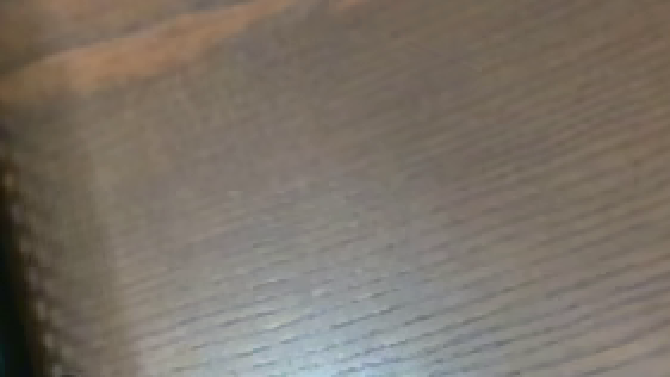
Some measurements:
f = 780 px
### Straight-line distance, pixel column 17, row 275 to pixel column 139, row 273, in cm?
They're about 4.8 cm apart.

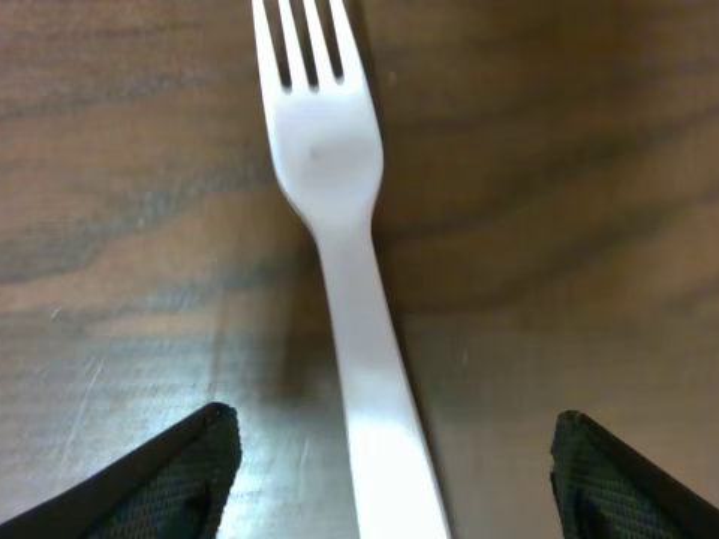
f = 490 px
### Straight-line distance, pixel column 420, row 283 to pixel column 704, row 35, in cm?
They're about 9.6 cm apart.

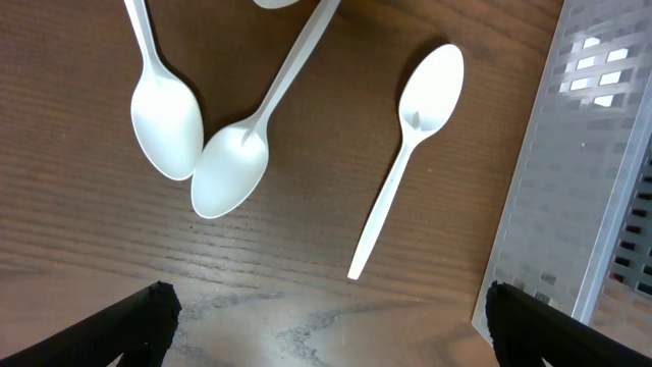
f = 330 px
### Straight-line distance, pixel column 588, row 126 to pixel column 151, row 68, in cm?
They're about 25.7 cm apart.

